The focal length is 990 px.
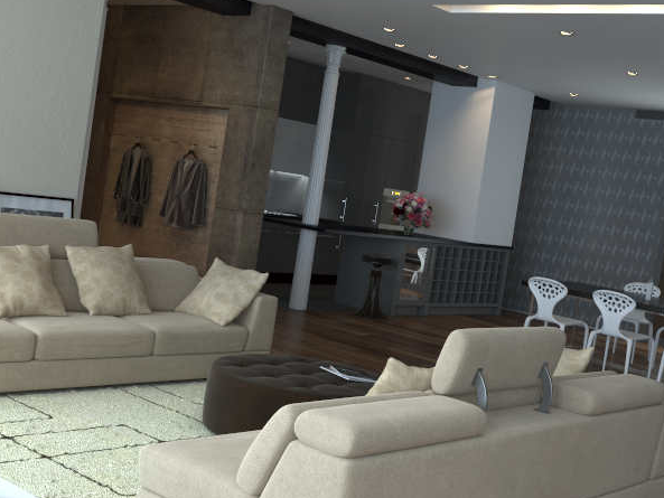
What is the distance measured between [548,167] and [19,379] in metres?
9.63

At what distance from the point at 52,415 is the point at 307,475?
2.53 m

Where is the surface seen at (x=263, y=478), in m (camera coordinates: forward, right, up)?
(3.29, -0.22, -0.75)

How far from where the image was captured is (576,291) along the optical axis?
965 centimetres

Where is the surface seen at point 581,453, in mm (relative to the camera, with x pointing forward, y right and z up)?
(4171, 1061, -872)

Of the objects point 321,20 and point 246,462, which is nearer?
point 246,462

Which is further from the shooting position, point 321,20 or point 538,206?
point 538,206

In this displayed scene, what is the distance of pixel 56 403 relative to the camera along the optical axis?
219 inches

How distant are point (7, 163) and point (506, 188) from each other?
6909 mm

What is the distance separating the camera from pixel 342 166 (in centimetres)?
1392

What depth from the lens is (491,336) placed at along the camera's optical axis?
3832 mm

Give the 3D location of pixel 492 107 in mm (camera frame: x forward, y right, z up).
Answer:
(12268, 2001, 1765)

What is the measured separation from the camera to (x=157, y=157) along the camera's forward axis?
10606 mm

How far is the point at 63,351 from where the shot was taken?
18.8 feet

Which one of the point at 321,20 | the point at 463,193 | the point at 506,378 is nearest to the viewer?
the point at 506,378

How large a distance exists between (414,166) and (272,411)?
10.2 m

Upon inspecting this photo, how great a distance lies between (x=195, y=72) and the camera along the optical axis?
10098mm

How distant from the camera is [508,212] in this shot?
12.9 meters

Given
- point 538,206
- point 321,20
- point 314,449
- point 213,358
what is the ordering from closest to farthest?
1. point 314,449
2. point 213,358
3. point 321,20
4. point 538,206

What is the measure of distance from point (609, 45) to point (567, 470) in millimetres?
5472

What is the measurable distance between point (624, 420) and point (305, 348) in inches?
170

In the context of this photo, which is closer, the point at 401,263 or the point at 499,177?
the point at 401,263

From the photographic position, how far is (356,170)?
14.0 m
